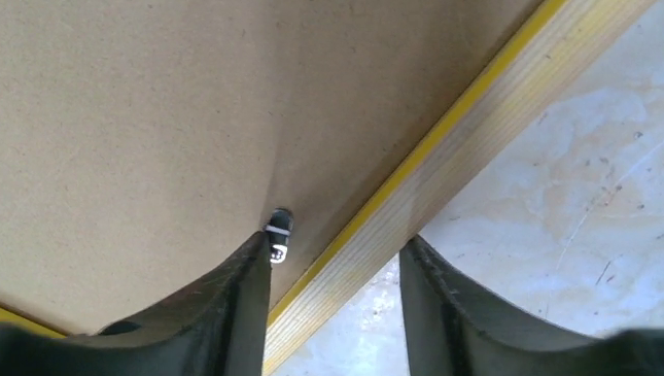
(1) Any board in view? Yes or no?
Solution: yes
